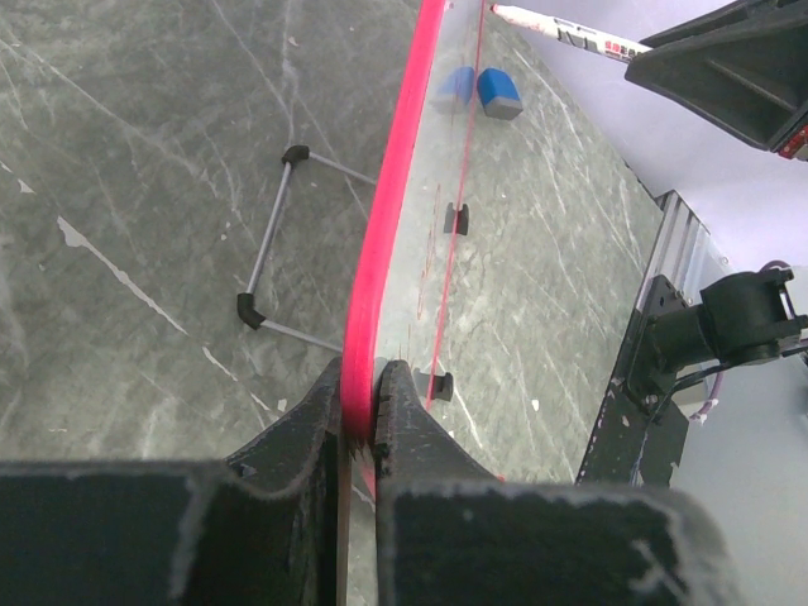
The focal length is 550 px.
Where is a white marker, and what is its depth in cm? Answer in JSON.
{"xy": [603, 43], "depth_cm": 27.9}
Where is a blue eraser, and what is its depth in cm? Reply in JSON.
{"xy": [498, 96], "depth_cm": 58.0}
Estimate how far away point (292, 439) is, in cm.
9.0
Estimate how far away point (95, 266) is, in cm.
31.6
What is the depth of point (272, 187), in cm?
40.2
